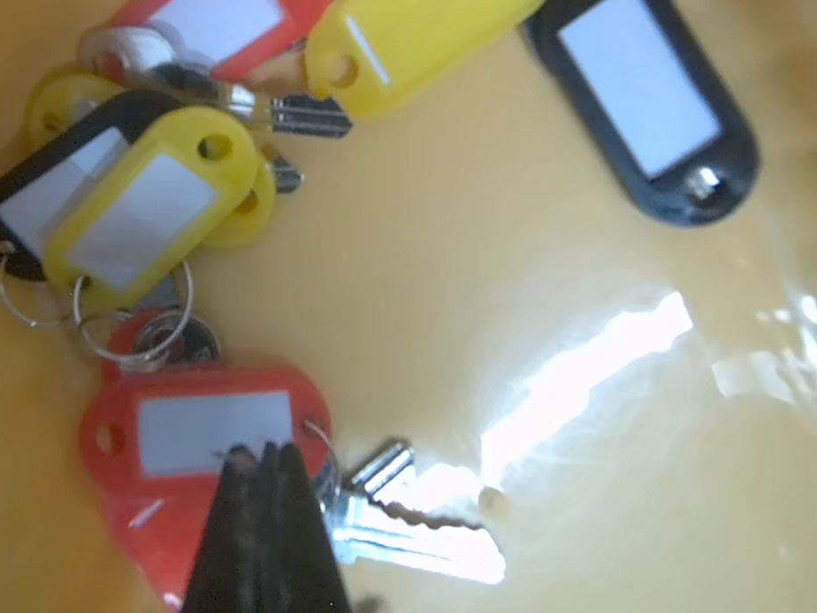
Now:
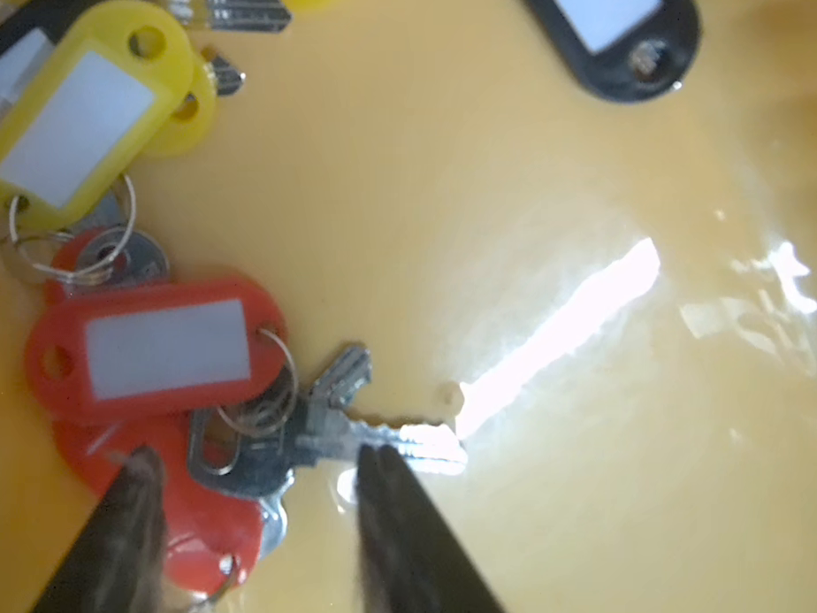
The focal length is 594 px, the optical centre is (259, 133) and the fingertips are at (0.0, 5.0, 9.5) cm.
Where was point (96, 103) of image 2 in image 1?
[163, 198]
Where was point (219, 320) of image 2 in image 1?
[266, 409]
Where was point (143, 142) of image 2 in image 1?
[204, 234]
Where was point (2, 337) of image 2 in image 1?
[61, 410]
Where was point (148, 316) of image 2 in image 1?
[198, 400]
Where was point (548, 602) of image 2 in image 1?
out of view
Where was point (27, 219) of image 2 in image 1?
[90, 298]
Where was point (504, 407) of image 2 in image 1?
[546, 516]
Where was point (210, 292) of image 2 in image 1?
[259, 381]
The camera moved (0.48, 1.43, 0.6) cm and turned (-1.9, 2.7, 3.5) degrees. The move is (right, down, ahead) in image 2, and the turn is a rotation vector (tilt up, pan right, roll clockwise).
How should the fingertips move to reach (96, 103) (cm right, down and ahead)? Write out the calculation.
In image 1: (163, 198)
Lens distortion: small, but non-square pixels can throw off triangulation
Depth by eye ≈ 10.0 cm
Right of the camera = (x - centre x) × depth / focal length = (96 - 259) × 10.0 / 594 = -2.7 cm
Down from the camera = (y - centre y) × depth / focal length = (103 - 133) × 10.0 / 594 = -0.5 cm
From the fingertips = (right, down, depth) - fingertips = (-2.7, -0.5, 10.0) - (0.0, 5.0, 9.5) = (-2.7, -5.5, 0.5) cm
Between the fingers? no
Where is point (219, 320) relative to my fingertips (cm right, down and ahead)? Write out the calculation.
In image 1: (266, 409)
Lens distortion: small, but non-square pixels can throw off triangulation
Depth by eye ≈ 10.7 cm
Right of the camera ≈ -0.7 cm
Down from the camera ≈ 3.2 cm
From the fingertips = (right, down, depth) - fingertips = (-0.7, 3.2, 10.7) - (0.0, 5.0, 9.5) = (-0.7, -1.8, 1.2) cm
Between the fingers? no
